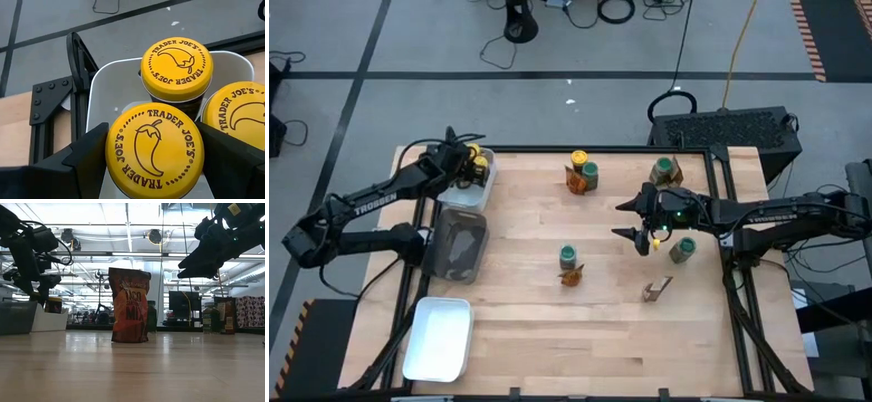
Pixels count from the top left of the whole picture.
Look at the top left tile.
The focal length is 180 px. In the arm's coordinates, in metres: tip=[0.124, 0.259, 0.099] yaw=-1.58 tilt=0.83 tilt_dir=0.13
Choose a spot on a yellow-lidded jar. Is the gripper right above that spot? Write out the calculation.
Yellow-lidded jar: at (154, 146)
Spot straight below the gripper: (149, 132)
Error right in the picture ≈ 0.003 m
Error up in the picture ≈ -0.014 m
Picture right, in the arm's axes = (cos(yaw), sin(yaw)) = (cos(-1.58), sin(-1.58)) = (-0.009, -1.000)
Picture up, in the arm's axes = (-sin(yaw), cos(yaw)) = (1.000, -0.009)
Move = error right * picture right + error up * picture up = 0.003 * (-0.009, -1.000) + (-0.014) * (1.000, -0.009) = (-0.014, -0.003) m
New position = tip + move = (0.124, 0.259) + (-0.014, -0.003) = (0.110, 0.256) m
Length of the move = sqrt((-0.014)^2 + (-0.003)^2) = 0.014 m
Lined up (within 0.02 m)? 0.014 < 0.02, so yes
